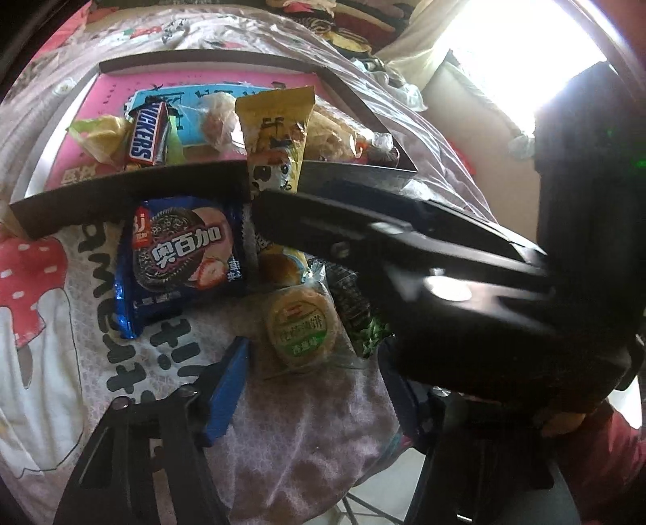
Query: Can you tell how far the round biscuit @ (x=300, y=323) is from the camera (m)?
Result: 0.112m
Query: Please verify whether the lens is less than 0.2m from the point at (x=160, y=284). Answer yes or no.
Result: yes
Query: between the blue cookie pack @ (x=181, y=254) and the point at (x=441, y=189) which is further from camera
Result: the point at (x=441, y=189)
